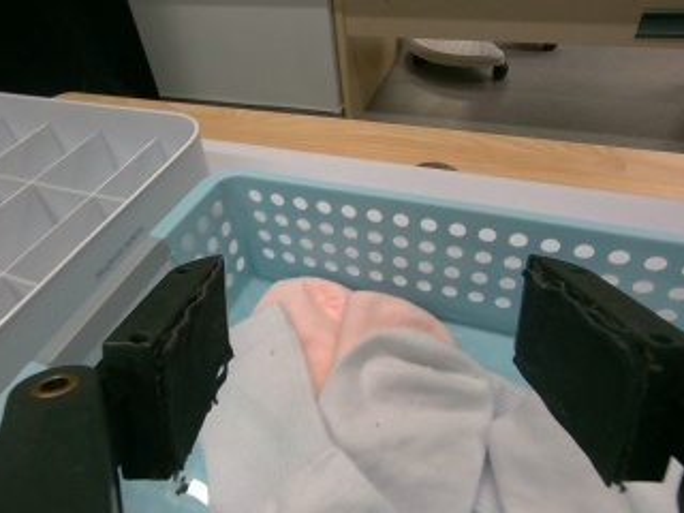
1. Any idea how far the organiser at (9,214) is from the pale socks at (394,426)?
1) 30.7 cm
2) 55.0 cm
1
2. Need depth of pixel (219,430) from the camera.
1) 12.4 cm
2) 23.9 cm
2
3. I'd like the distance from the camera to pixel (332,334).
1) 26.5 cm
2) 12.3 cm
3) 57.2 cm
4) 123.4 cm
1
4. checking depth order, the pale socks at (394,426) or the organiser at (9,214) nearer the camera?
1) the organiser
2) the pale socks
2
